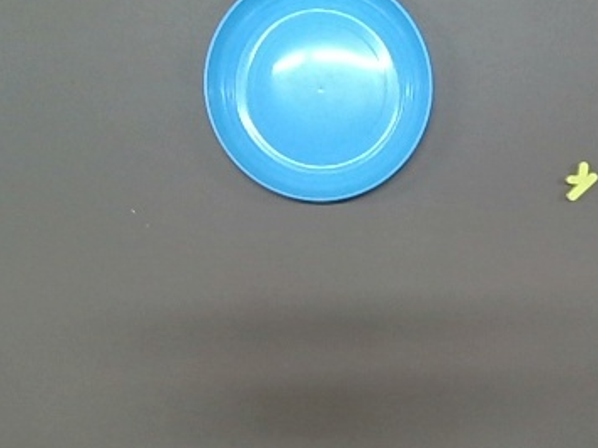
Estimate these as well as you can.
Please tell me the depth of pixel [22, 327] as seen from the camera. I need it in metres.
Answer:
The depth is 0.65 metres.
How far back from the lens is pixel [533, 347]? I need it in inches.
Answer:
The depth is 24 inches.
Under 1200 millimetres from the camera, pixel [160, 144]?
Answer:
Yes
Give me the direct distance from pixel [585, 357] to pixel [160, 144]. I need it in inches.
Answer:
That's roughly 18 inches.
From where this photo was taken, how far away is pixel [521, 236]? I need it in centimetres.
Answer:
Somewhere near 60 centimetres.
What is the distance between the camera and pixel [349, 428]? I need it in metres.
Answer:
Approximately 0.63 metres.
